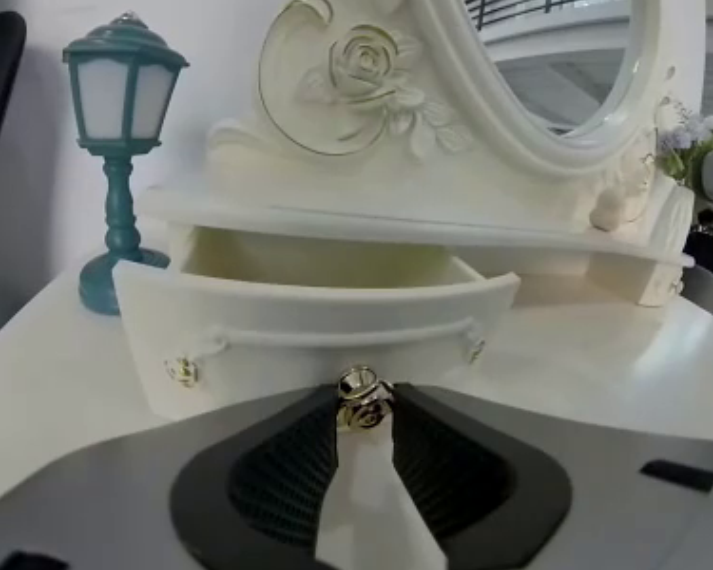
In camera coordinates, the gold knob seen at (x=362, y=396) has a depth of 4 in.
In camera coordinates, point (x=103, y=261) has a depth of 7 in.
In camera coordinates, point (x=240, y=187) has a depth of 9 in.
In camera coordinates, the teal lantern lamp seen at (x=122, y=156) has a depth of 5 in.
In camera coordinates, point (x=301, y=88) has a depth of 7 in.
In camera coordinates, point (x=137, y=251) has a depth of 7 in.
